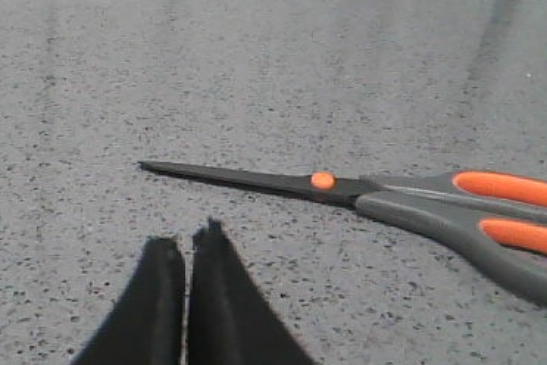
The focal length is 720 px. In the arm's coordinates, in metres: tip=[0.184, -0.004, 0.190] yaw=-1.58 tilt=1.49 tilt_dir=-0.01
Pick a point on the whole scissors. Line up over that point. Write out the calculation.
Whole scissors: at (410, 211)
Going straight down, the gripper lands: below the image
Gap right in the image ≈ 0.097 m
Gap up in the image ≈ 0.155 m
Image right, in the arm's axes = (cos(yaw), sin(yaw)) = (cos(-1.58), sin(-1.58)) = (-0.009, -1.000)
Image up, in the arm's axes = (-sin(yaw), cos(yaw)) = (1.000, -0.009)
Move = gap right · image right + gap up · image up = 0.097 · (-0.009, -1.000) + 0.155 · (1.000, -0.009) = (0.154, -0.098) m
Target = tip + move = (0.184, -0.004) + (0.154, -0.098) = (0.338, -0.102) m
Distance to move = √(0.154² + (-0.098)²) = 0.183 m
Lined up before the move (within 0.02 m)? 0.183 ≥ 0.02, so no
